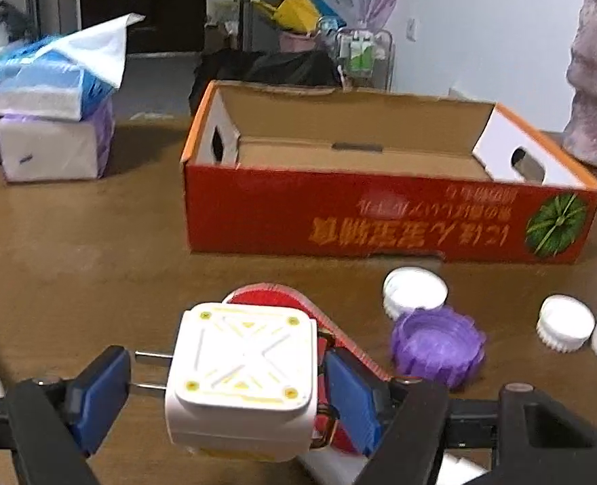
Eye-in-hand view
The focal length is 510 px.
Camera-to-pixel 335,450 range?
[A] 0.201 metres
[B] 0.370 metres
Answer: A
Looking at this photo, what's the depth of pixel 281,42?
[A] 3.780 metres
[B] 2.687 metres
[C] 5.319 metres
Answer: B
camera to pixel 526,277 distance pls
[A] 0.368 metres
[B] 0.234 metres
[C] 0.150 metres
Answer: A
